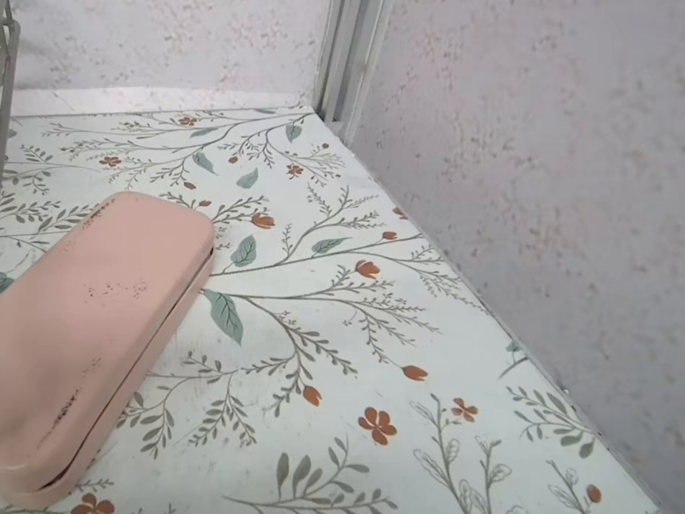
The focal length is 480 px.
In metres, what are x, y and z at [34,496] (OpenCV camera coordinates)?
(-0.108, 0.080, 0.147)

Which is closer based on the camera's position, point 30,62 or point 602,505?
point 602,505

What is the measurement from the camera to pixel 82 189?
0.301 metres

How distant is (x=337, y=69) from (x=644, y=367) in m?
0.347

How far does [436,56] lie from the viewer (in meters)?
0.419

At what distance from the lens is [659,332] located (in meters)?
0.297

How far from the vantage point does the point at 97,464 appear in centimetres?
17.1

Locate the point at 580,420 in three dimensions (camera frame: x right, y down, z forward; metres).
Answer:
(0.107, 0.073, 0.263)

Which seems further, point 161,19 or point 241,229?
point 161,19

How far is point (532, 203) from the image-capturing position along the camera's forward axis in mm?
354

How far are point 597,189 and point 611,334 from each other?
76 mm

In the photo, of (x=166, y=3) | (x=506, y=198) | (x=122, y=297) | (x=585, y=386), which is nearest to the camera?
(x=122, y=297)

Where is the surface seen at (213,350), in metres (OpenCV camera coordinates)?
(-0.064, 0.043, 0.231)

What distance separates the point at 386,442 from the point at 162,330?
110mm

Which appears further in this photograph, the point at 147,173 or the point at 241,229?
the point at 147,173

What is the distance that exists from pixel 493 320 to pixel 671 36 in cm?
15.1

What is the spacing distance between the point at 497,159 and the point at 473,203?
0.034 meters

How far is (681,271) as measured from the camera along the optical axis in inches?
11.30

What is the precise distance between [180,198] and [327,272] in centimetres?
11.3

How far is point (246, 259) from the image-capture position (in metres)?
0.289

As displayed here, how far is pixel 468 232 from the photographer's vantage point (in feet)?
1.321

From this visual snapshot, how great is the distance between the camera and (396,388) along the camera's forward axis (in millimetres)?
246

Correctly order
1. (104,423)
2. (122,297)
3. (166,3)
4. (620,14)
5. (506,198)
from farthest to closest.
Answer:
(166,3) > (506,198) > (620,14) > (122,297) > (104,423)
